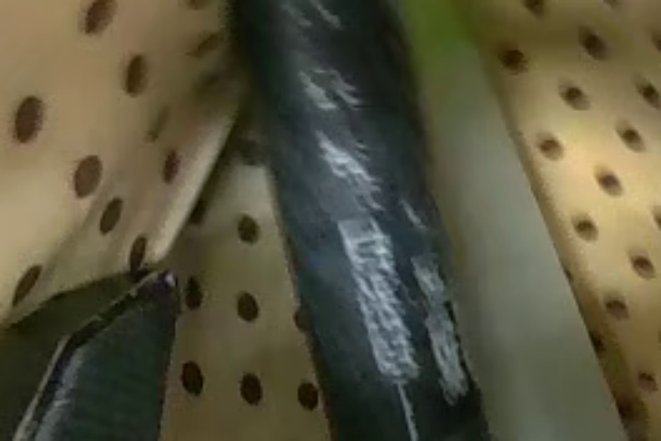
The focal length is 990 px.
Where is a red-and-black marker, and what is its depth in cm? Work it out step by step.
Pixel: (316, 23)
Opposite edges: (256, 111), (411, 81)
Span in the image = √((411 - 256)² + (111 - 81)²) = 158 px
Actual span ≈ 1.8 cm
Depth = focal length × actual span / span in the image = 990 × 1.8 / 158 = 11.3 cm
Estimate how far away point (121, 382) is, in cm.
8.2
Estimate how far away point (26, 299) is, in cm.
8.4
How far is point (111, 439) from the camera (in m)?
0.079
